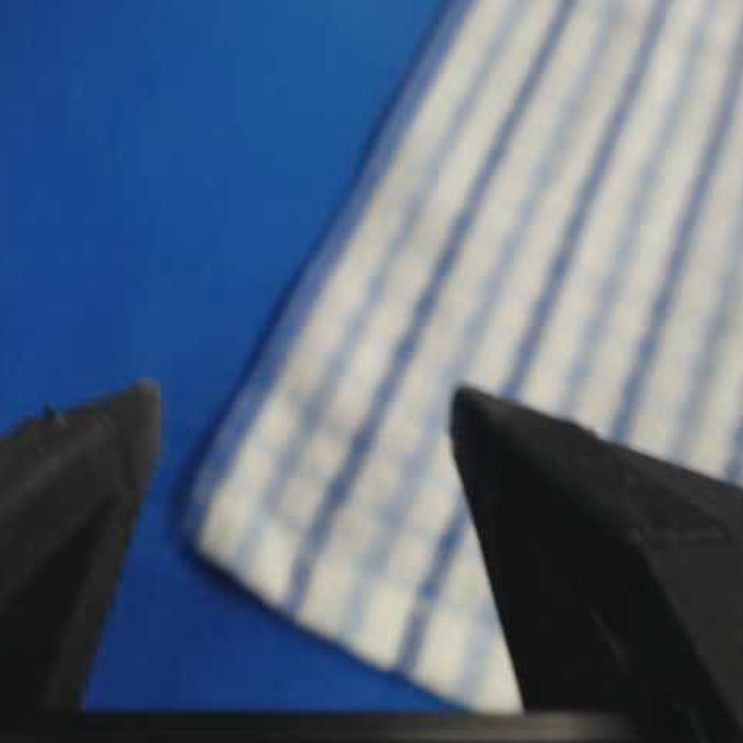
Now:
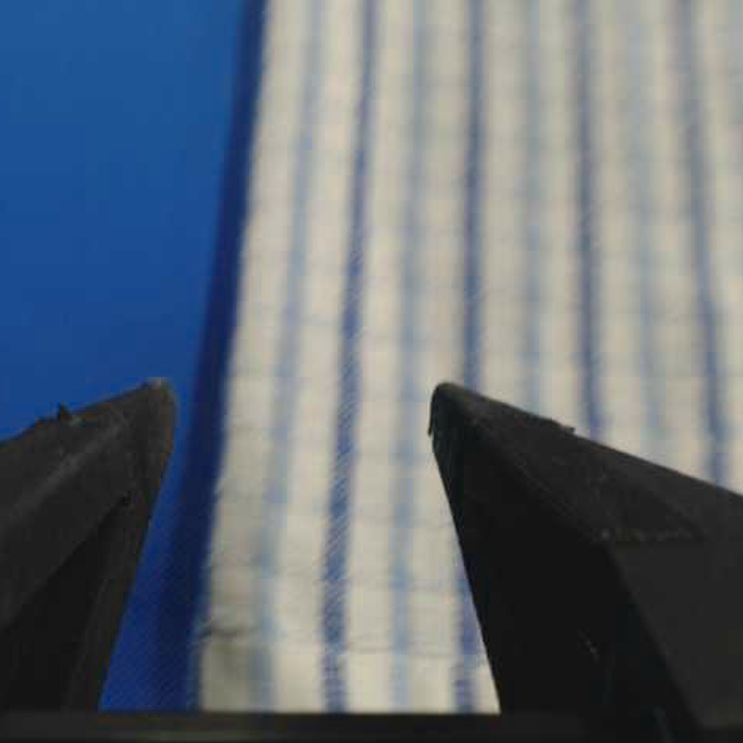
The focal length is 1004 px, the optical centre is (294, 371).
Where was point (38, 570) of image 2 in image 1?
on the gripper
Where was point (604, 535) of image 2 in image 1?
on the gripper
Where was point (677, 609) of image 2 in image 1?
on the gripper
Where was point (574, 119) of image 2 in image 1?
out of view
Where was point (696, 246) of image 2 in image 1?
out of view
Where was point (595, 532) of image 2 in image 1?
on the gripper
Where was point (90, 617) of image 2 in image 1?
on the gripper
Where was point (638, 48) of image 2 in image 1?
out of view
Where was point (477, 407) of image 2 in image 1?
on the gripper
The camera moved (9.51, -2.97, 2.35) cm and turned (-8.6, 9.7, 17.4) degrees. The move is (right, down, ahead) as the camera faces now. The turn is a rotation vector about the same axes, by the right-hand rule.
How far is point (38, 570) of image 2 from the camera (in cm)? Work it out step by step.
Match in image 1: it moves with the camera, so can't triangulate
Estimated depth ≈ 10.6 cm
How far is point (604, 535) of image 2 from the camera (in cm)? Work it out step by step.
Match in image 1: it moves with the camera, so can't triangulate
Estimated depth ≈ 9.5 cm
